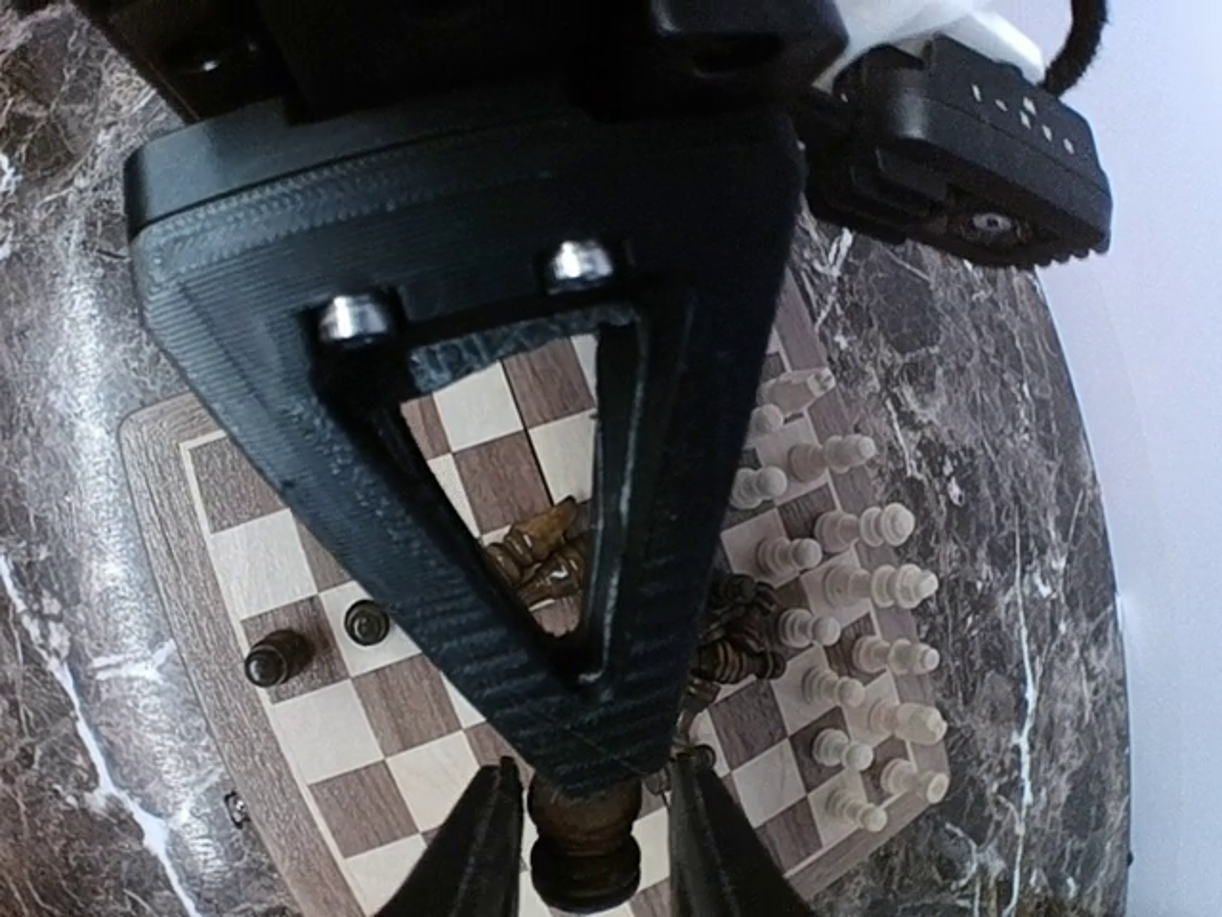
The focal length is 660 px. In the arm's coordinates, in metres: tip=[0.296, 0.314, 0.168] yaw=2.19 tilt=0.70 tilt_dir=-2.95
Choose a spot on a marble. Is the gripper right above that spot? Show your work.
Marble: at (117, 826)
Going straight down, the gripper lands at: (595, 792)
Gap right in the image ≈ -0.145 m
Gap up in the image ≈ -0.074 m
Image right, in the arm's axes = (cos(yaw), sin(yaw)) = (cos(2.19), sin(2.19)) = (-0.580, 0.814)
Image up, in the arm's axes = (-sin(yaw), cos(yaw)) = (-0.814, -0.580)
Move = gap right × image right + gap up × image up = -0.145 × (-0.580, 0.814) + (-0.074) × (-0.814, -0.580) = (0.144, -0.075) m
Goal = tip + move = (0.296, 0.314) + (0.144, -0.075) = (0.440, 0.239) m
Distance to move = √(0.144² + (-0.075)²) = 0.162 m
Lined up (within 0.02 m)? 0.162 ≥ 0.02, so no
